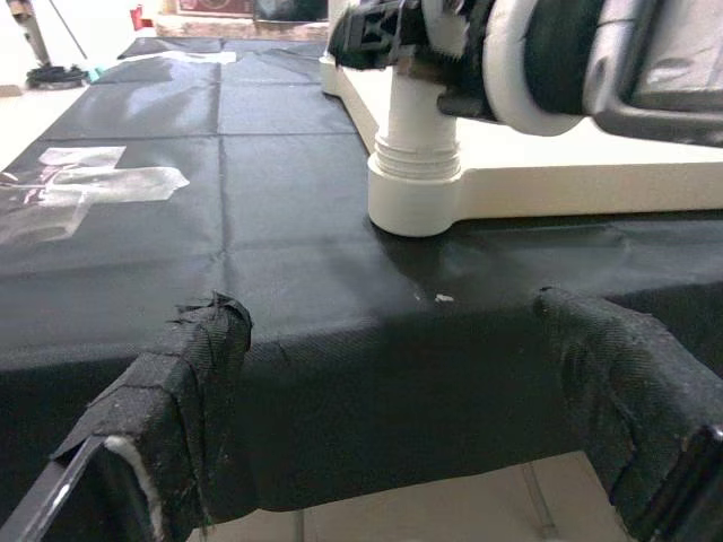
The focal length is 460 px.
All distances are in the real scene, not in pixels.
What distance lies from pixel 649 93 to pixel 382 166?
0.148 m

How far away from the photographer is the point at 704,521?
61 mm

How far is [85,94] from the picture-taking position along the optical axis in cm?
46.9

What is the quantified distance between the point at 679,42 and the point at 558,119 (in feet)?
0.159

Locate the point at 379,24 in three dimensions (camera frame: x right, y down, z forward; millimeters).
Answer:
(7, -100, 180)

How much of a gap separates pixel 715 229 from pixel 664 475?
0.947ft

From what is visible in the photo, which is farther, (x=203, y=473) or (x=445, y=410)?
(x=445, y=410)

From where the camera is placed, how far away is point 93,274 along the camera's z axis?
0.220m

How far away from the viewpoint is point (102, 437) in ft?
0.192

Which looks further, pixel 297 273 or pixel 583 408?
pixel 297 273

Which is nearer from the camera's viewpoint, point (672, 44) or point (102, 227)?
point (672, 44)

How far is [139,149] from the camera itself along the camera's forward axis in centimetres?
35.4

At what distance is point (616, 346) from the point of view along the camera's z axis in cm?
7.7

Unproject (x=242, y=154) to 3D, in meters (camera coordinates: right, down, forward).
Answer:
(-0.095, -0.094, 0.358)

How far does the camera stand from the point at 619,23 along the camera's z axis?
0.117 meters

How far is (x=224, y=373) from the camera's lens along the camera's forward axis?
8.5 cm

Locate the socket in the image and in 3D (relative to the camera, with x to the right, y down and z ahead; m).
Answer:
[415,188], at (0.028, -0.046, 0.244)

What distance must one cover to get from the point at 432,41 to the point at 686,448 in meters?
0.160
